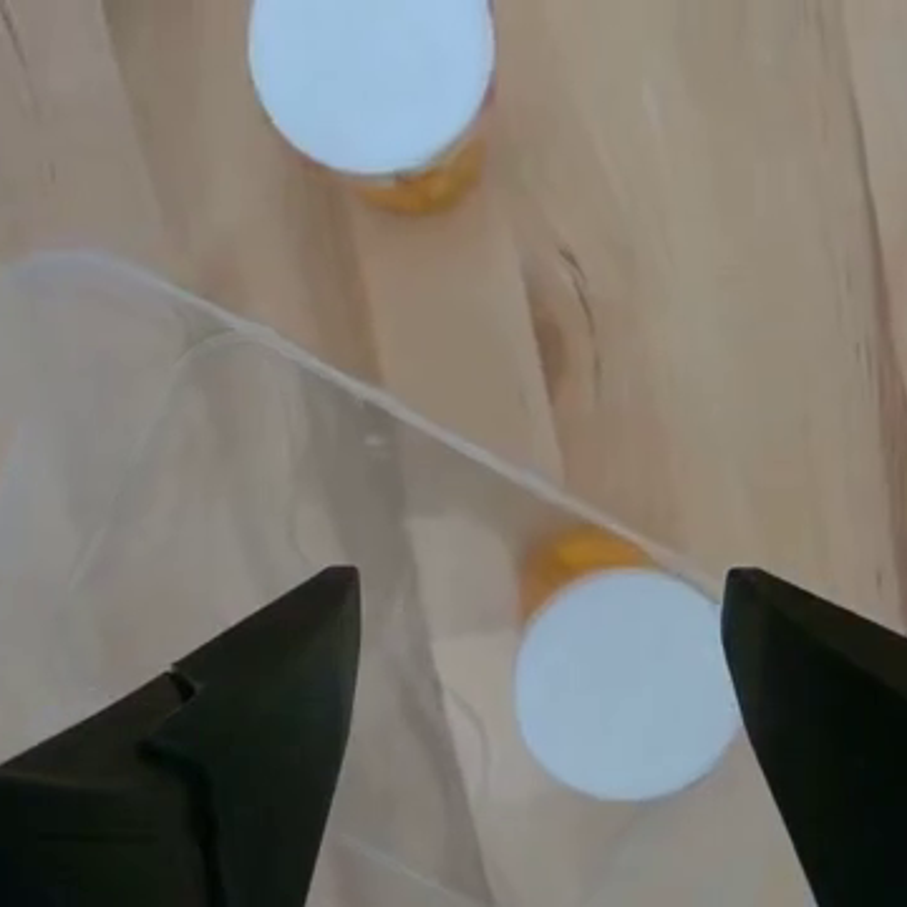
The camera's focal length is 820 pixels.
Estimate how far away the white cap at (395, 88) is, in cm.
14.8
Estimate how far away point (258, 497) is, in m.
0.225
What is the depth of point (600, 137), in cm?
21.0
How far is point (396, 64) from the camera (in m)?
0.145
